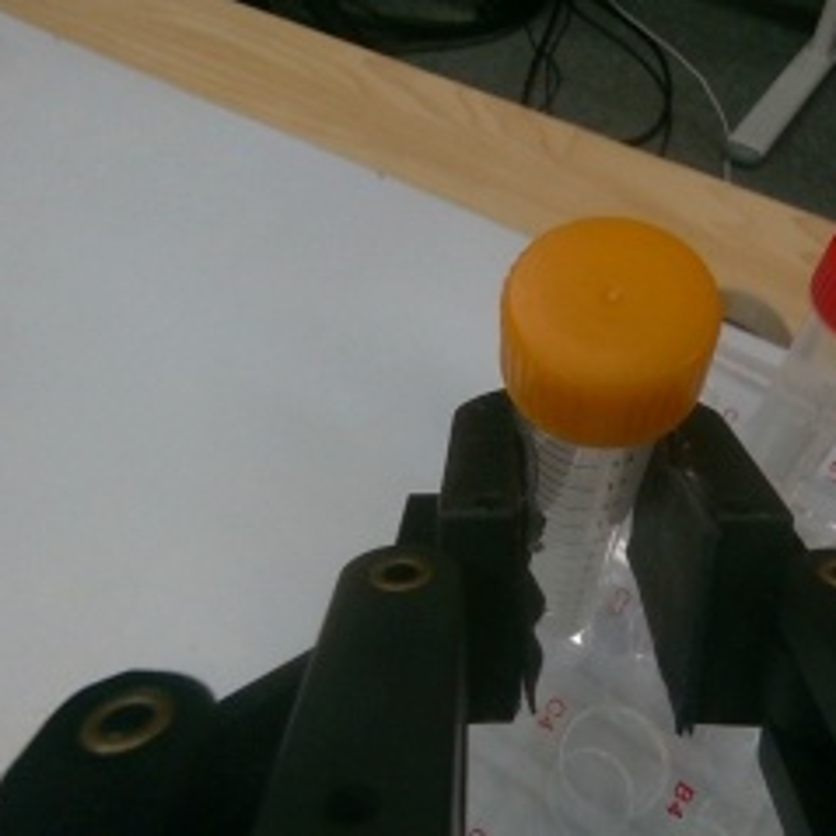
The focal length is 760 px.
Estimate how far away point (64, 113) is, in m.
0.339
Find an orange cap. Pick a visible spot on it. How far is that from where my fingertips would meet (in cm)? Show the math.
Where the fingertips would meet: pixel (566, 459), depth ≈ 11.2 cm
Orange cap: pixel (613, 306), depth ≈ 5.8 cm
Forward = object depth - fingertip depth = 5.8 - 11.2 = -5.4 cm
Right of the fingertips ≈ -0.1 cm
Down from the fingertips ≈ -1.5 cm
Distance = √(forward² + right² + down²) = √((-5.4)² + (-0.1)² + (-1.5)²) = 5.6 cm
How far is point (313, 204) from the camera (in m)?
0.304
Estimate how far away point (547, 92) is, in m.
1.411
